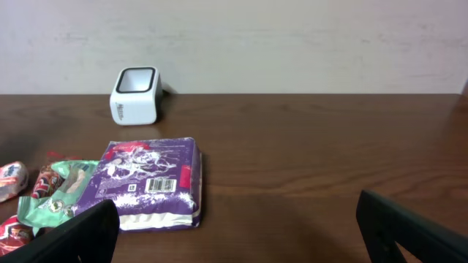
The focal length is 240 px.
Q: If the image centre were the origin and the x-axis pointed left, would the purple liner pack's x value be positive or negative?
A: Positive.
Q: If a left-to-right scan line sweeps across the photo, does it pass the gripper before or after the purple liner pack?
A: After.
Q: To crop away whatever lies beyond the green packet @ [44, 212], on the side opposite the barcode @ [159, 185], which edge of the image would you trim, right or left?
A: Left.
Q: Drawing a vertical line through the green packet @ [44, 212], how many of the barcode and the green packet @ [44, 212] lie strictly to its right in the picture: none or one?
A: One.
